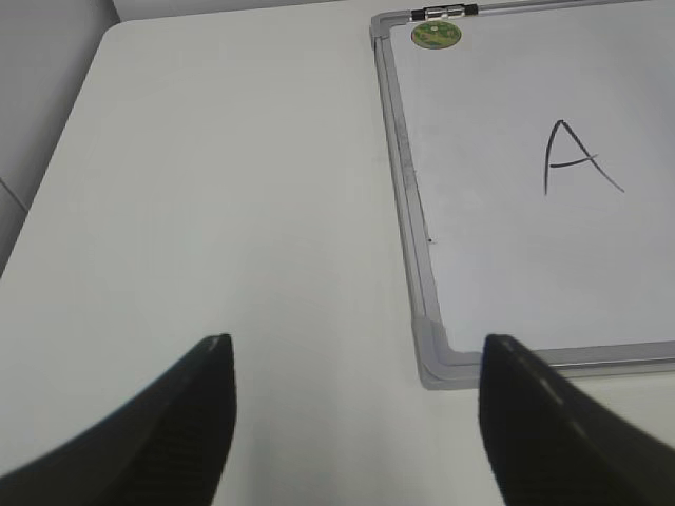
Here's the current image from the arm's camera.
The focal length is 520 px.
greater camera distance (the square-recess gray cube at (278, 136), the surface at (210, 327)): not in this picture
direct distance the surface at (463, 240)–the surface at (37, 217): 14.6 inches
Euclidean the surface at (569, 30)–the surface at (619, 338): 14.6 inches
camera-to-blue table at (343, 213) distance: not in frame
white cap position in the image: white cap not found
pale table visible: yes
